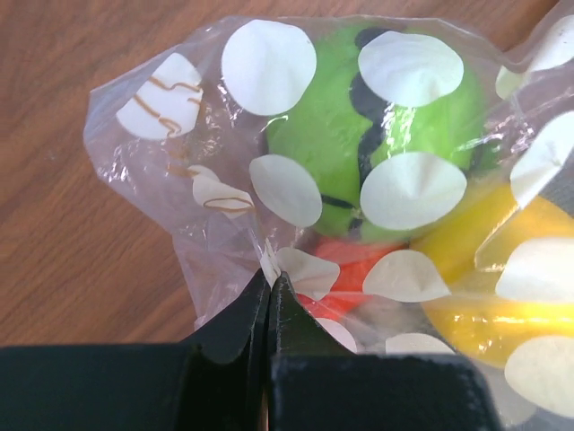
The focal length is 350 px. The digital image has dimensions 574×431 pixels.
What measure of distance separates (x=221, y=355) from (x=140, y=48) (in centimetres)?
15.5

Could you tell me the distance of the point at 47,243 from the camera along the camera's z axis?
198 millimetres

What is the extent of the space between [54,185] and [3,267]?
6.5 cm

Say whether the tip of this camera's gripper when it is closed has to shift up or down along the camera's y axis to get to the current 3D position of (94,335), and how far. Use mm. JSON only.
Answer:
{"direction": "down", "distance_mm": 51}

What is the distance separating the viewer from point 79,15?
0.516 feet

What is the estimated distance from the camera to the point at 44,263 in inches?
8.00

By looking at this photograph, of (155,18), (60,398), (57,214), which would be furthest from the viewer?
(57,214)

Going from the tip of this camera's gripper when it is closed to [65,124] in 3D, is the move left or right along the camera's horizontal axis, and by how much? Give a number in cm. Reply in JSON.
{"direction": "left", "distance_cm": 10.6}

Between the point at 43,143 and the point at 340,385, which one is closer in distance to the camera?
the point at 340,385

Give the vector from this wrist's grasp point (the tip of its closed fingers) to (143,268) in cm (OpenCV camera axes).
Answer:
(-8.0, 0.5, 5.8)

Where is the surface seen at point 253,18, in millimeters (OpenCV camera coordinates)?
(-18, -91, 158)

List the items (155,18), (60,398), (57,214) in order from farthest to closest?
(57,214), (155,18), (60,398)

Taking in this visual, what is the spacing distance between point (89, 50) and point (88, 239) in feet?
0.33

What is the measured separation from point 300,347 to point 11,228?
0.663 ft

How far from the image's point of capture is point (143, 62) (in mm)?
165

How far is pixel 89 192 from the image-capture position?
188mm

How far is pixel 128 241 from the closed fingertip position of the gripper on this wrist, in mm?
101

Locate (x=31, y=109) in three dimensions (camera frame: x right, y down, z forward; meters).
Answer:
(-0.129, -0.054, 0.171)

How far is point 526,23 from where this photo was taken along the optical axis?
16.4 centimetres

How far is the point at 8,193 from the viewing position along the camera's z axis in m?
0.19

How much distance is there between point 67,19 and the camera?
0.517 feet

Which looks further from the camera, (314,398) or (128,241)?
(128,241)

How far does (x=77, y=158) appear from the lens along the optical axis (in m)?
0.18

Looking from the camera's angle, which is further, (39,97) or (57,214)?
(57,214)

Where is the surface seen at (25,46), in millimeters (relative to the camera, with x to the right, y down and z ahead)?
(-124, -80, 161)

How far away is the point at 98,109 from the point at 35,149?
1.69 inches

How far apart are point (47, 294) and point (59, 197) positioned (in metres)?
0.07
